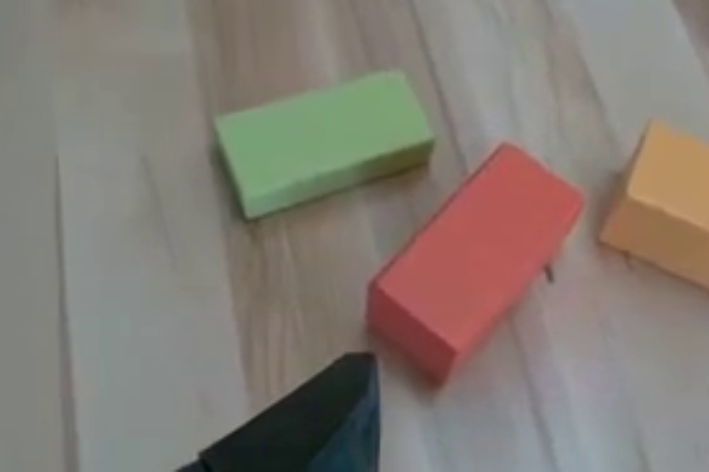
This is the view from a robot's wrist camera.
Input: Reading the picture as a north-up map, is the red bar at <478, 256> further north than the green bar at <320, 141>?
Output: no
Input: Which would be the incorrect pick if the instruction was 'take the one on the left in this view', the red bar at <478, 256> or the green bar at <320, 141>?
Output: the red bar
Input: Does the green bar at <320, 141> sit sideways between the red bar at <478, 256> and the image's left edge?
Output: yes
